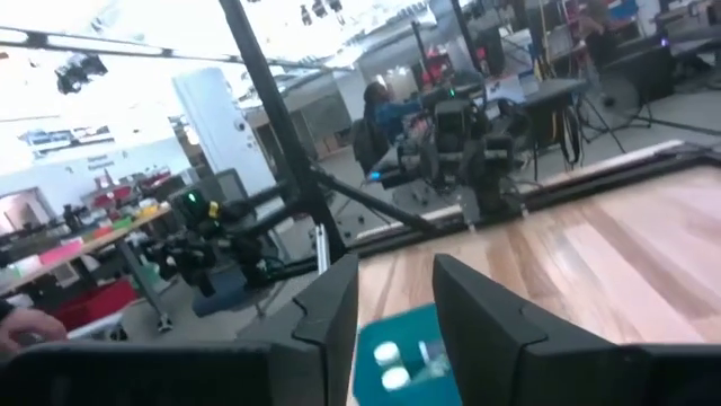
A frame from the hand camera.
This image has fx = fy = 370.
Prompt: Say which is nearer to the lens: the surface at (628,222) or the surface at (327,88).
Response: surface at (628,222)

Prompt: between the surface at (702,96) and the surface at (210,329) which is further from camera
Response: surface at (702,96)

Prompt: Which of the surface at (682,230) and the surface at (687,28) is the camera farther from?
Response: surface at (687,28)

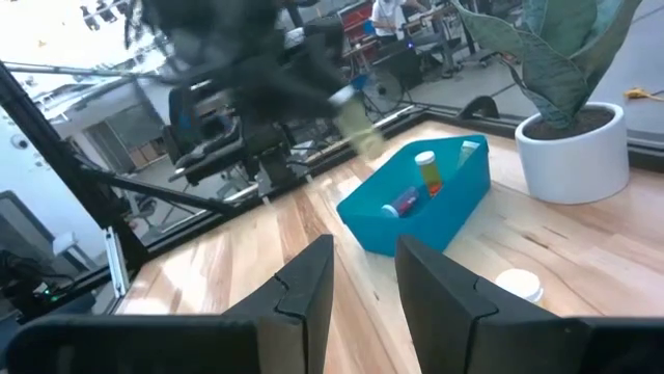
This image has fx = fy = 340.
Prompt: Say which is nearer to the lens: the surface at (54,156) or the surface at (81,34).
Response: surface at (54,156)

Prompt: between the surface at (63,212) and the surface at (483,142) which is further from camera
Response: surface at (63,212)

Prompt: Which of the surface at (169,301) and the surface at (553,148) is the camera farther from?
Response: surface at (169,301)

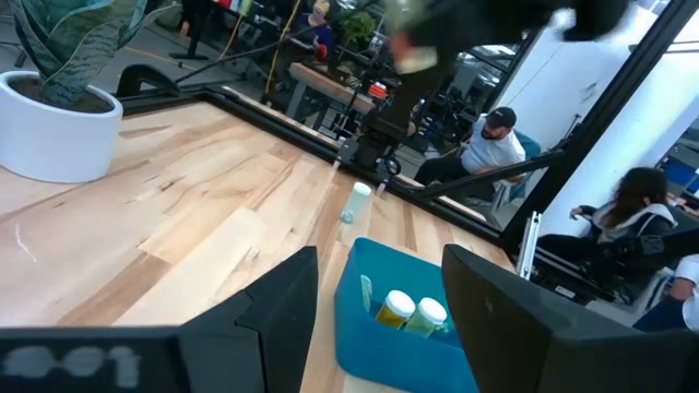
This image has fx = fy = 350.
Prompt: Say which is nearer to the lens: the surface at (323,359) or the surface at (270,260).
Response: surface at (323,359)

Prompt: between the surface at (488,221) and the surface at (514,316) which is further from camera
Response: surface at (488,221)

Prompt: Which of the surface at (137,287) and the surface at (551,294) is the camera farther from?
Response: surface at (137,287)

